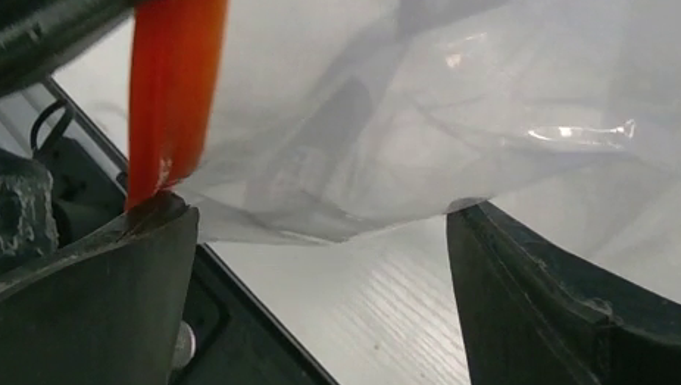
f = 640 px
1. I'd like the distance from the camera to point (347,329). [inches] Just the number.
14.4
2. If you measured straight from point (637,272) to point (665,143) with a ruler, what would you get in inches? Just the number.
2.5
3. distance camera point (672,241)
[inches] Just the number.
12.0
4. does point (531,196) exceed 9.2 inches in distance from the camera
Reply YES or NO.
YES
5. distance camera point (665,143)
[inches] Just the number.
12.3
